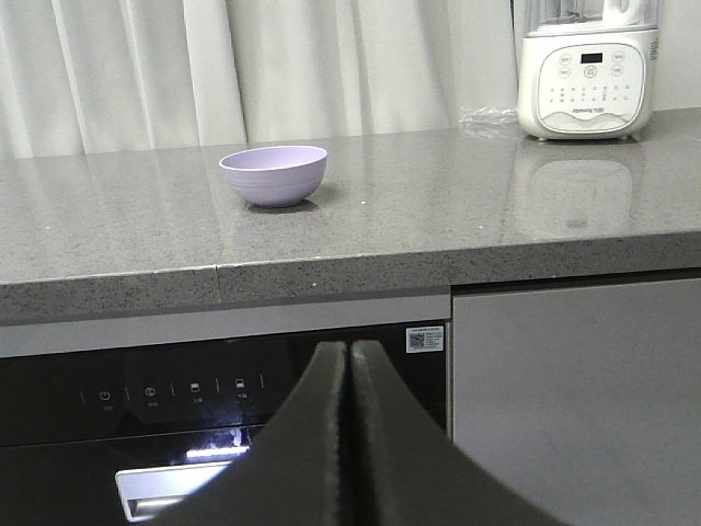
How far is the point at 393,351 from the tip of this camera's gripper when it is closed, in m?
0.47

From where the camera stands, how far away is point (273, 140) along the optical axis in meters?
1.12

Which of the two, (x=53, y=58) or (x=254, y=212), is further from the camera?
(x=53, y=58)

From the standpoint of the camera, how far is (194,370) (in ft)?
1.88

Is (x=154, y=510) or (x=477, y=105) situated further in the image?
(x=477, y=105)

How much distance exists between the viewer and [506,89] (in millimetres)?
1105

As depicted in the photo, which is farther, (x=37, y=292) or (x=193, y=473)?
(x=193, y=473)

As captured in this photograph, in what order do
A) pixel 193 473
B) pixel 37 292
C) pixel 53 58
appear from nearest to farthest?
pixel 37 292 < pixel 193 473 < pixel 53 58

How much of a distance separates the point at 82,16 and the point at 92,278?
0.73 meters

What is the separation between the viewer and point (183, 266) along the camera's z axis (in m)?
0.52

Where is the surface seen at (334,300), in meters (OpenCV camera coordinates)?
(-0.015, 0.055, 0.546)

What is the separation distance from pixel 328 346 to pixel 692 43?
1.25 metres

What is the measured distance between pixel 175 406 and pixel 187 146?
25.95 inches

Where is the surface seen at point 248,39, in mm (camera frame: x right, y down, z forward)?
(-197, -402, 1065)

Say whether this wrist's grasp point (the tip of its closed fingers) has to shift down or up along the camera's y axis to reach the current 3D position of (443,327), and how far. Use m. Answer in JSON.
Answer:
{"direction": "down", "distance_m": 0.054}

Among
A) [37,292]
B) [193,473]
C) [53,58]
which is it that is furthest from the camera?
[53,58]

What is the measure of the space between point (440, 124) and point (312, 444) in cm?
109.1

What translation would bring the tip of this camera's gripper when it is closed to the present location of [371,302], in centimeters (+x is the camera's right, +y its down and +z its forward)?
(2.3, 2.7, 43.1)

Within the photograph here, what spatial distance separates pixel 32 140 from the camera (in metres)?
1.10

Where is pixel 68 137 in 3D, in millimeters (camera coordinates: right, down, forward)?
(-563, -219, 1101)

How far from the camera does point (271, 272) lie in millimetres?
515

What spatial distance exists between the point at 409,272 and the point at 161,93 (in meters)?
0.77

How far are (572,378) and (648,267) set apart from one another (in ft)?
0.47

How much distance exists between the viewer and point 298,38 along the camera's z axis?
1.06m

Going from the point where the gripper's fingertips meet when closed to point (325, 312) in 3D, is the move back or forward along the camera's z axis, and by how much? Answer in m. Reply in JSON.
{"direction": "forward", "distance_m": 0.433}

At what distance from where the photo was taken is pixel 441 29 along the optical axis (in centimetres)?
107.6

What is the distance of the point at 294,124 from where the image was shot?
1.11m
